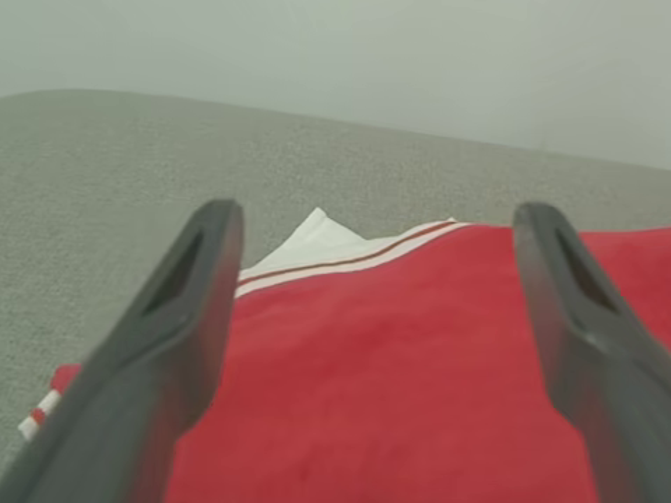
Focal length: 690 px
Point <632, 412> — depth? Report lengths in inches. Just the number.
2.9
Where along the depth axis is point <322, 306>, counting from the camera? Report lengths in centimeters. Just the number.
25.6
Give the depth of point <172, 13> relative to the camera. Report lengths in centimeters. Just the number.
63.5
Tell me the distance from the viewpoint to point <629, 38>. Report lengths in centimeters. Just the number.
59.7
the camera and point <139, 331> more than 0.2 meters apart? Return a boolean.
False
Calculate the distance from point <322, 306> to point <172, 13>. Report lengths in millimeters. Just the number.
478
